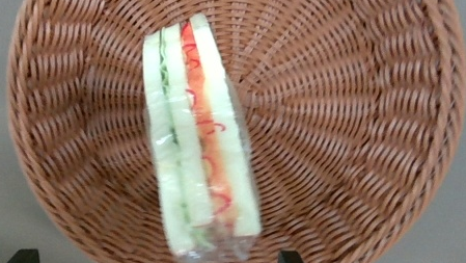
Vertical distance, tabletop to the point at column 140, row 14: 0.015 m
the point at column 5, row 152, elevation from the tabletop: 0.000 m
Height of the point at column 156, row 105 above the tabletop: 0.072 m
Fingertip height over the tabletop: 0.163 m
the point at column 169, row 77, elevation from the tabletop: 0.063 m
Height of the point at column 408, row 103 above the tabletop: 0.036 m
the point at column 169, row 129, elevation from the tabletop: 0.086 m
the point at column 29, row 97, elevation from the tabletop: 0.050 m
